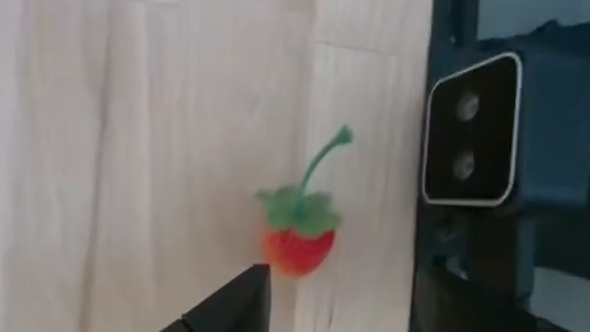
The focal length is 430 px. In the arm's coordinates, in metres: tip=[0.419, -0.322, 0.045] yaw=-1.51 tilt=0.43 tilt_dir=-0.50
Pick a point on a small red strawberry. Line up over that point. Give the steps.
Small red strawberry: pixel (299, 246)
Going straight down, the gripper lands at: (314, 271)
Gap right in the image ≈ -0.007 m
Gap up in the image ≈ 0.008 m
Image right, in the arm's axes = (cos(yaw), sin(yaw)) = (cos(-1.51), sin(-1.51)) = (0.061, -0.998)
Image up, in the arm's axes = (-sin(yaw), cos(yaw)) = (0.998, 0.061)
Move = gap right × image right + gap up × image up = -0.007 × (0.061, -0.998) + 0.008 × (0.998, 0.061) = (0.008, 0.007) m
New position = tip + move = (0.419, -0.322) + (0.008, 0.007) = (0.427, -0.315) m
Length of the move = √(0.008² + 0.007²) = 0.011 m
Lined up before the move (within 0.02 m)? 0.011 < 0.02, so yes
